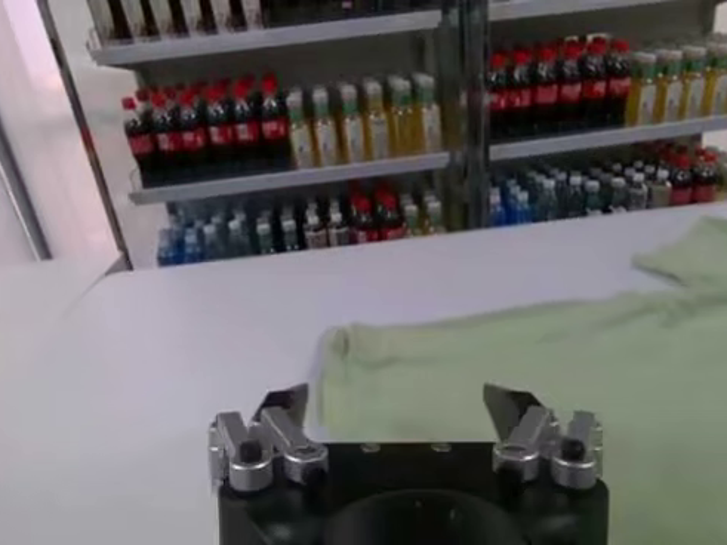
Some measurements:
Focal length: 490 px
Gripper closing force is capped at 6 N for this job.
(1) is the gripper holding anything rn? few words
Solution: No, nothing held
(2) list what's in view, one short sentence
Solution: A light green cloth on a white table, shelves of bottled drinks behind it, and a black gripper with metal parts in front.
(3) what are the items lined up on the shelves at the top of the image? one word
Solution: Bottles
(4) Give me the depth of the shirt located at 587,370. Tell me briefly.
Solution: Somewhere near 0.37 m.
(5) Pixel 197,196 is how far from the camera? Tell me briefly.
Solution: 1.30 m or so.
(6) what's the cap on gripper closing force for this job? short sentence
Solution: The closing force is capped at 6 N.
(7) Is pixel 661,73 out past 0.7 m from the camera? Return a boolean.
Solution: True
